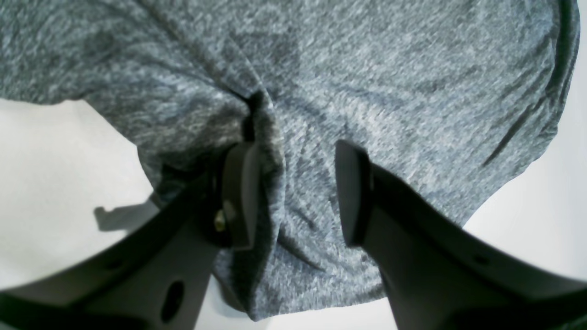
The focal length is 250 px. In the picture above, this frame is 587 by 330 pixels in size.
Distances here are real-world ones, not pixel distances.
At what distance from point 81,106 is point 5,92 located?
0.03 meters

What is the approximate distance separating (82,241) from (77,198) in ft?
0.07

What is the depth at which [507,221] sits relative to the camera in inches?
9.68

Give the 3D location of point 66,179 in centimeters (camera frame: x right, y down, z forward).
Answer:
(-10.4, 0.6, 11.3)

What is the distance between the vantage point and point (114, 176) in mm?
120

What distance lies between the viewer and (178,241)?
0.214 feet

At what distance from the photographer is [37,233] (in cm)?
11.4

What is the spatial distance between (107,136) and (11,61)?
42 mm

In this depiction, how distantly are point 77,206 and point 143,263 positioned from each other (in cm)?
9.3

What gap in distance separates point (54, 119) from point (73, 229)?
52 mm

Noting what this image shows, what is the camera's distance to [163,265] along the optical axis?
0.06 m

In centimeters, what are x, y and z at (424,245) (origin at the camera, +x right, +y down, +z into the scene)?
(3.1, 1.9, 6.0)

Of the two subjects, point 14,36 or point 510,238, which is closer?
point 14,36

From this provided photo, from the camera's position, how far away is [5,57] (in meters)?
0.10

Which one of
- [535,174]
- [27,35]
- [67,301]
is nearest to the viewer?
[67,301]

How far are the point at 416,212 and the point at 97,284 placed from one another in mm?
74

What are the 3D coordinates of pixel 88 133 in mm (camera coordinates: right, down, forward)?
(-93, -14, 112)

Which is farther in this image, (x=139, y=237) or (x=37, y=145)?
(x=37, y=145)

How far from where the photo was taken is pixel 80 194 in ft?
0.38

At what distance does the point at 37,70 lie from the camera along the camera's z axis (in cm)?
9.6

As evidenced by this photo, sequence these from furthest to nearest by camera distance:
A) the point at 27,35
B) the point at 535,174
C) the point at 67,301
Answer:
1. the point at 535,174
2. the point at 27,35
3. the point at 67,301

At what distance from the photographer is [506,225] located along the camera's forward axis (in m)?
0.25

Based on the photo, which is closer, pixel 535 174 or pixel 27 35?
pixel 27 35
